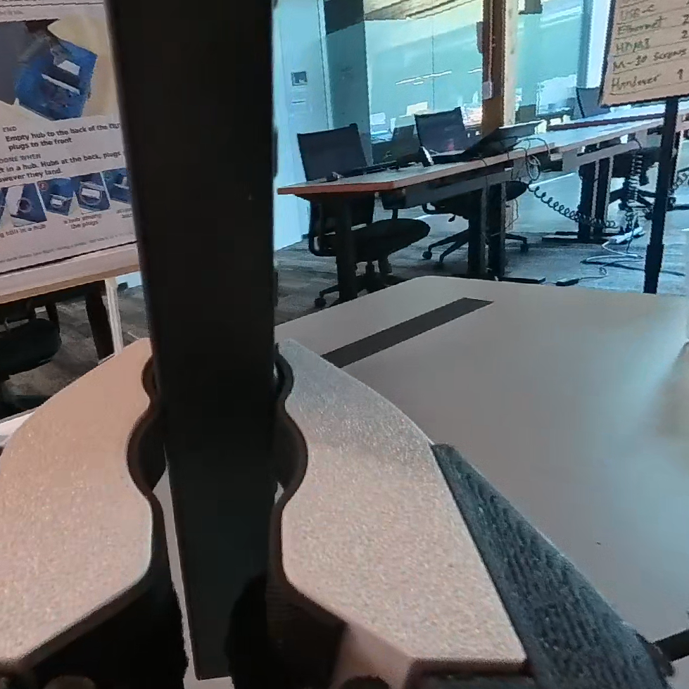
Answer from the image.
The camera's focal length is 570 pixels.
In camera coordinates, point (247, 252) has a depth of 90 mm.
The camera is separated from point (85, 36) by 464 mm.
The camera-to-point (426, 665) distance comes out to 63 mm.
